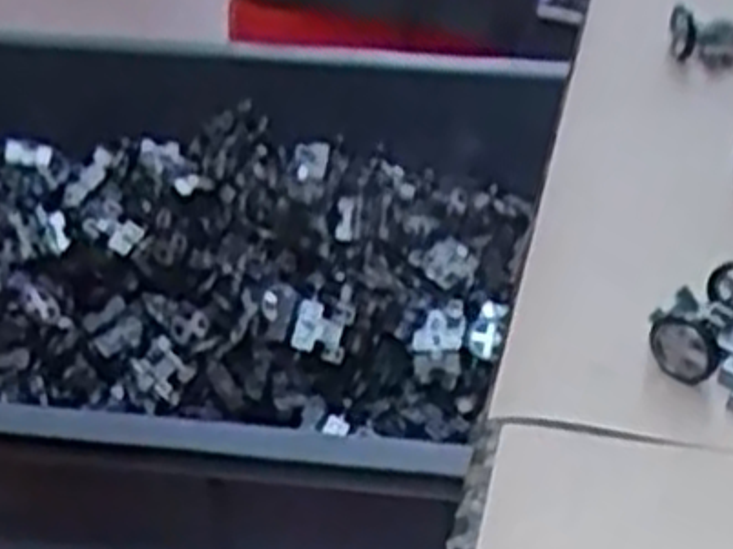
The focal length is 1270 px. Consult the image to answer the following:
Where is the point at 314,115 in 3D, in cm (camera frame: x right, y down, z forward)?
(-3.7, -11.4, 92.7)

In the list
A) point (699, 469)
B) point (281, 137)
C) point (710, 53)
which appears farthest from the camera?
point (281, 137)

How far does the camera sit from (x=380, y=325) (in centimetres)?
76.9

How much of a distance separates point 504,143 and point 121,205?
0.277m

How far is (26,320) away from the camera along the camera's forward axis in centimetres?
76.8

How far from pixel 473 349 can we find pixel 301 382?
4.09 inches

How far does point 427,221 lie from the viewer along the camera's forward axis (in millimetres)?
842

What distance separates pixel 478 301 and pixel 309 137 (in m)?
0.207

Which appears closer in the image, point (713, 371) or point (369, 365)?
point (713, 371)

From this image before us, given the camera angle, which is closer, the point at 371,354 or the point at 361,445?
the point at 361,445

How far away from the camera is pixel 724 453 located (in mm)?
427

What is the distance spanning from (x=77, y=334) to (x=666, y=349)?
418 mm

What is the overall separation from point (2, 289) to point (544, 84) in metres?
0.382

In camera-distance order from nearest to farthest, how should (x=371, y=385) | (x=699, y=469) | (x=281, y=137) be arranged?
(x=699, y=469)
(x=371, y=385)
(x=281, y=137)

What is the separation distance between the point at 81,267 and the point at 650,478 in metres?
0.472

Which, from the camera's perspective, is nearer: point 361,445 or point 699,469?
point 699,469

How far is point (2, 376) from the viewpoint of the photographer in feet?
2.475

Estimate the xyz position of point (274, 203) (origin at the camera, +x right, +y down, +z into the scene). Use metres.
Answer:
(-0.061, -0.047, 0.849)

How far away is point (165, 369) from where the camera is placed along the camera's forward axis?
0.757 metres

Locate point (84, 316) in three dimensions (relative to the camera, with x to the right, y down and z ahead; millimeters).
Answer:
(-169, 26, 772)

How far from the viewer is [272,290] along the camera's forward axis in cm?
75.7

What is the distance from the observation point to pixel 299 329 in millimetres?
745

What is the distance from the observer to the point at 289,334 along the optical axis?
742mm
